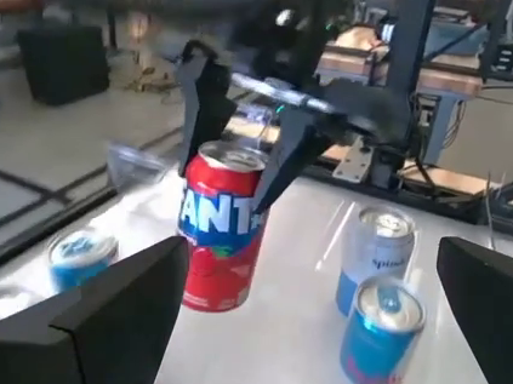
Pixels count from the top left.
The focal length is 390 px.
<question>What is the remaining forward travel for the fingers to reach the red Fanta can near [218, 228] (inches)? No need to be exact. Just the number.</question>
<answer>5</answer>
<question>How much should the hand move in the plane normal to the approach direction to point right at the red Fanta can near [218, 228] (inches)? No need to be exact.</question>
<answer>left by 2 / down by 2</answer>
